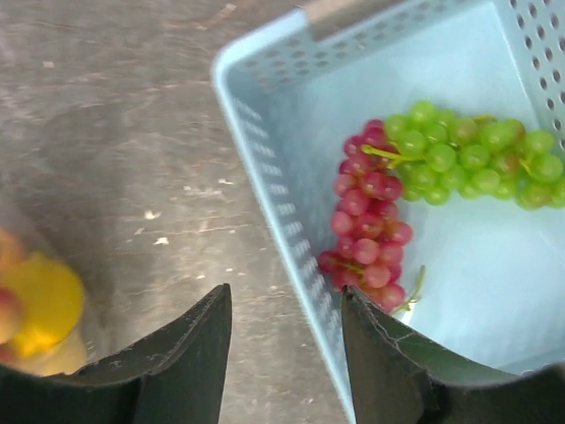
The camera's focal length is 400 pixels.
Operator: Would turning the camera left reduce the error in centring the yellow fruit @ 48,287?
Robot: yes
Operator: Suppose the image is mirrored so that its left and right trade places. Is the yellow fruit @ 48,287 then on the left or right side?
Robot: right
